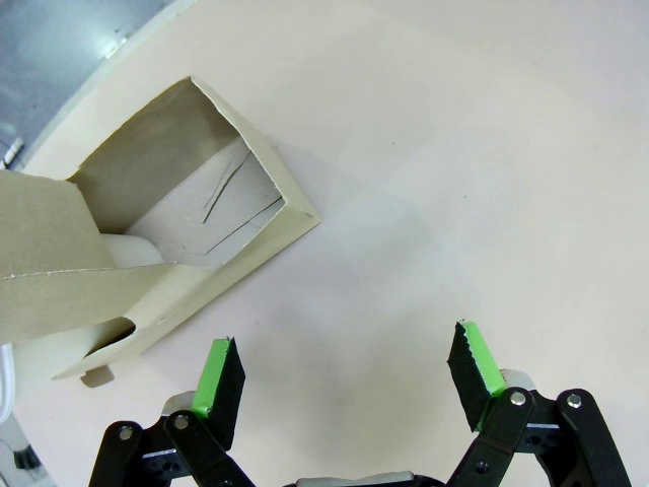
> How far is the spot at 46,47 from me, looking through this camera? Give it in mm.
1452 millimetres
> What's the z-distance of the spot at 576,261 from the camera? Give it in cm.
21.6 centimetres
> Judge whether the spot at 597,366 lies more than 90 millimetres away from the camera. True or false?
True
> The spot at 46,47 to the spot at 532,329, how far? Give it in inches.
97.4 inches
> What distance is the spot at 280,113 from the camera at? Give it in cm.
25.4 centimetres
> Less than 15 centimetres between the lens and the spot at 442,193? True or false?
False
